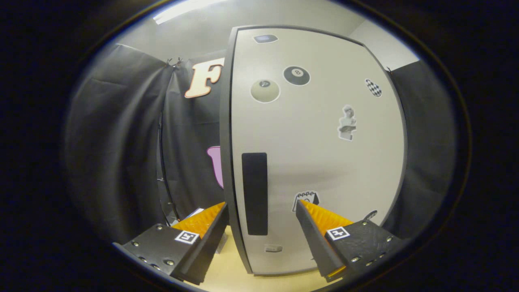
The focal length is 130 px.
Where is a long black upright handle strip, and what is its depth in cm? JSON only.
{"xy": [255, 194], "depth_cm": 18.6}
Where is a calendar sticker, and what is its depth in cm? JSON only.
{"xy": [307, 197], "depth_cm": 18.4}
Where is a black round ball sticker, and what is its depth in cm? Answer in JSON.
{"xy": [296, 76], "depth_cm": 17.4}
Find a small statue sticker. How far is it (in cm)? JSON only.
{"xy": [347, 123], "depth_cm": 17.6}
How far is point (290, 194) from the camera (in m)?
0.185
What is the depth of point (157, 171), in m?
0.640
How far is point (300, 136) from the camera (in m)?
0.180
